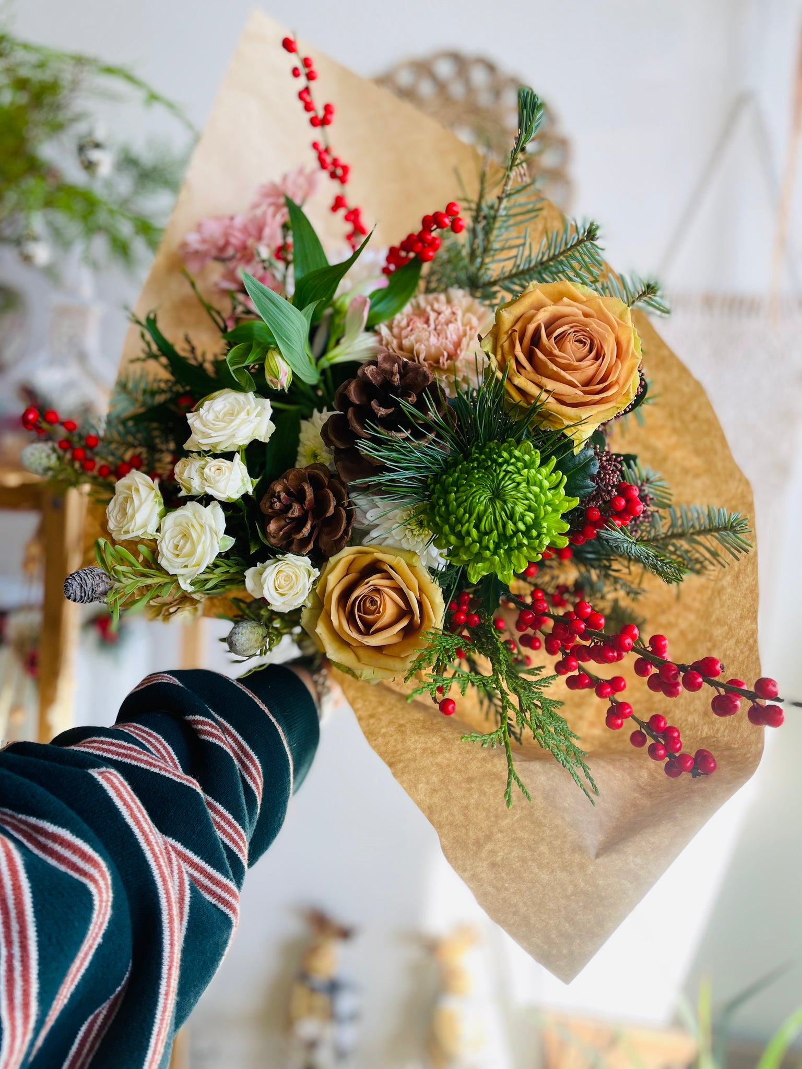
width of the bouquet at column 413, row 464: 38 cm
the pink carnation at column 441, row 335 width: 5 cm
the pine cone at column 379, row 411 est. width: 5 cm
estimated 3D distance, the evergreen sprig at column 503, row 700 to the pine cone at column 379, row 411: 16 cm
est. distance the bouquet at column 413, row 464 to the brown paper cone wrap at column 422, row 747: 15 cm
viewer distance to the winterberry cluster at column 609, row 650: 44 cm
